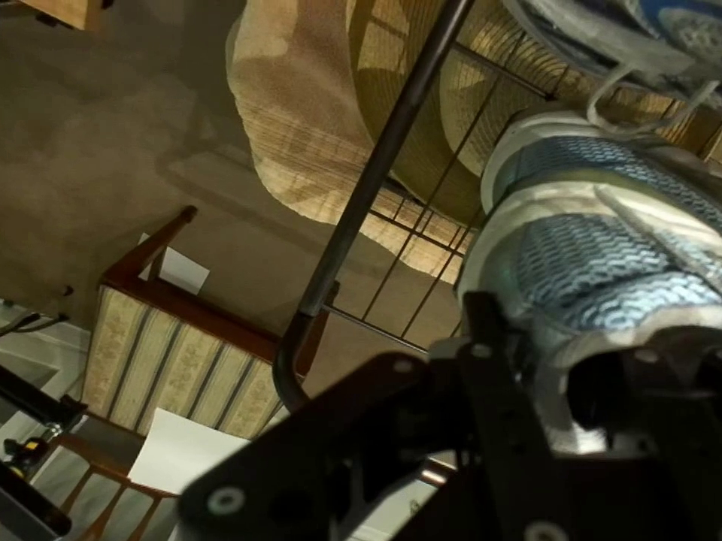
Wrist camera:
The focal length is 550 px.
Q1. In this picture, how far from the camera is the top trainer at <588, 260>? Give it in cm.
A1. 14.1 centimetres or so.

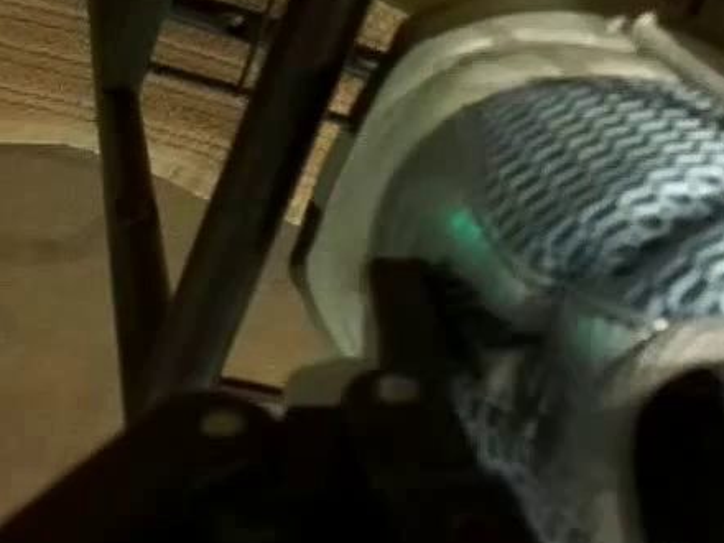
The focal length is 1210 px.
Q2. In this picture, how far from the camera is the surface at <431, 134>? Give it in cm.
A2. 17.0 centimetres or so.

